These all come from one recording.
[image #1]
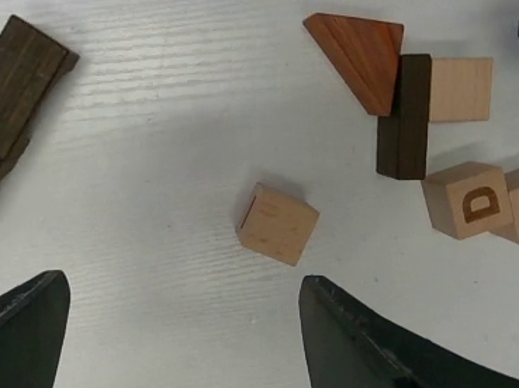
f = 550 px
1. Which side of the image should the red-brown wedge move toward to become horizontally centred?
left
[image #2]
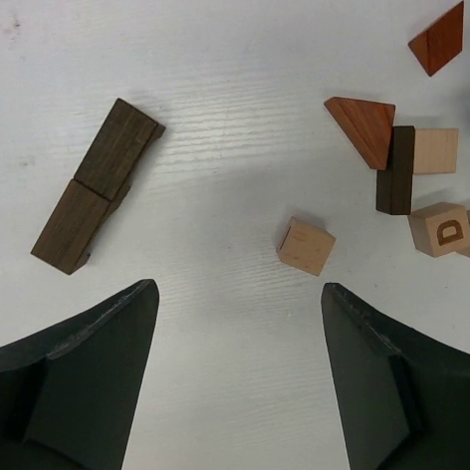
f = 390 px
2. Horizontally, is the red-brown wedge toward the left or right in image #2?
right
